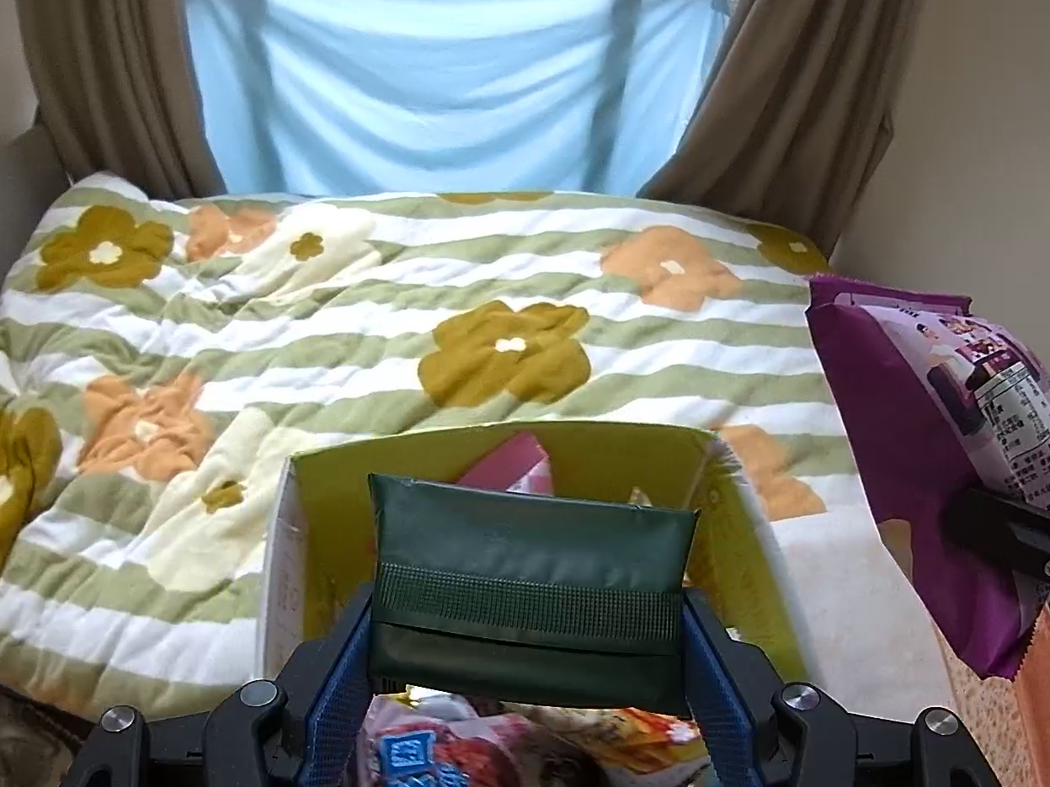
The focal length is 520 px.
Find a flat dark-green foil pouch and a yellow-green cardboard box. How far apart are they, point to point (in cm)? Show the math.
Flat dark-green foil pouch: pixel (533, 587), depth ≈ 10.8 cm
Yellow-green cardboard box: pixel (752, 537), depth ≈ 26.3 cm
Difference across the image ≈ 12.1 cm
Depth difference = 26.3 − 10.8 = 15.5 cm
Distance = √(difference across the image² + depth difference²) = √(12.1² + 15.5²) = 19.7 cm
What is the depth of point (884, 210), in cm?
99.1
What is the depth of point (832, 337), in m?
0.124
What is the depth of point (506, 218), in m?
0.973
